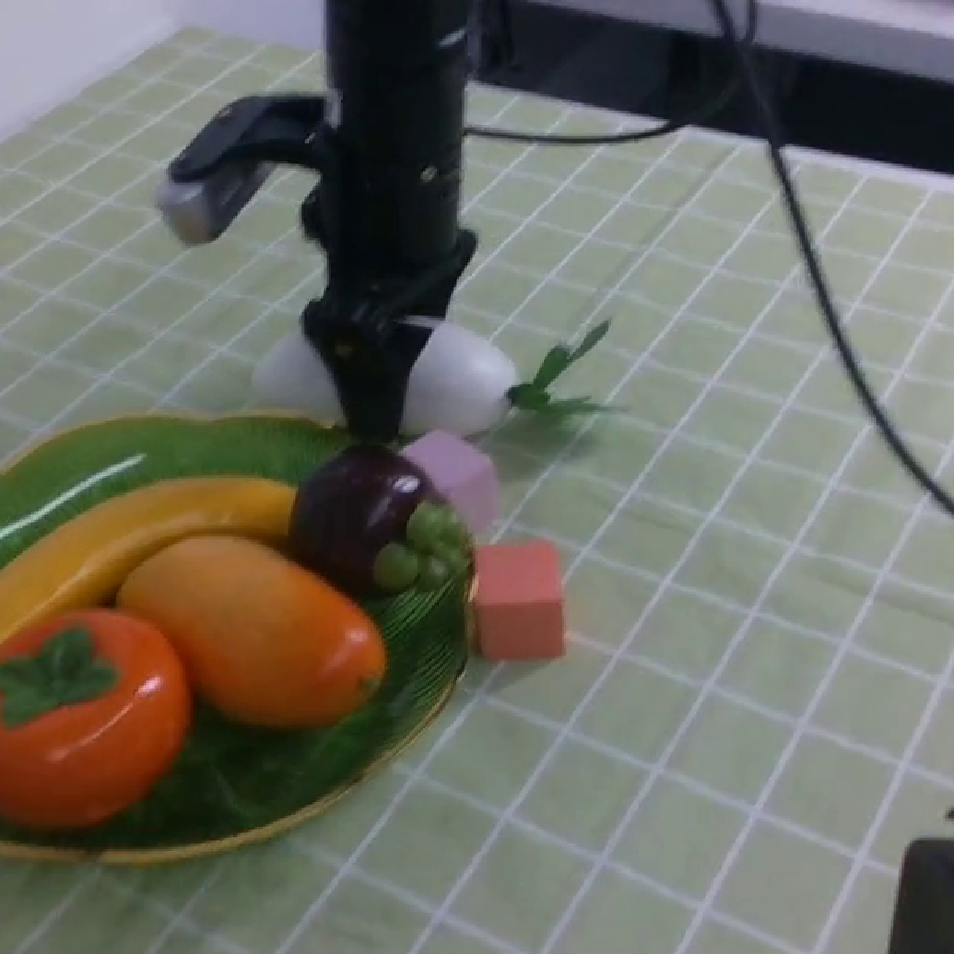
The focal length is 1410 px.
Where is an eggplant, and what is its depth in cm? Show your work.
Location: (381, 538)
Edge pixels: (318, 469), (421, 589)
Size in pixels = sqrt((421 - 318)^2 + (589 - 469)^2) = 158 px
Actual size: about 6.2 cm
Distance = focal length * actual size / size in pixels = 1410 * 6.2 / 158 = 55.3 cm
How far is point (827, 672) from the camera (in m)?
0.553
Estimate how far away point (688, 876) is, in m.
0.488
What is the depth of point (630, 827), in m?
0.503
